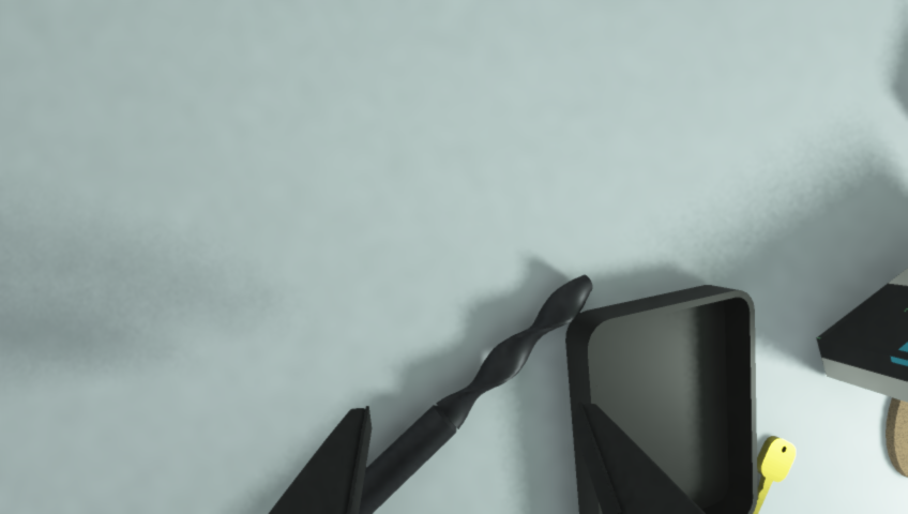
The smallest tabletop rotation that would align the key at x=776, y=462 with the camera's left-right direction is 61 degrees.
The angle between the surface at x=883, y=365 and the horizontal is 90 degrees.
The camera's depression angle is 71 degrees.
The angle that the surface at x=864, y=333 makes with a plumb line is 0 degrees.
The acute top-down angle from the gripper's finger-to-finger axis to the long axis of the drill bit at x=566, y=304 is 38 degrees.
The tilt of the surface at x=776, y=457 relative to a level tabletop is 1 degree.
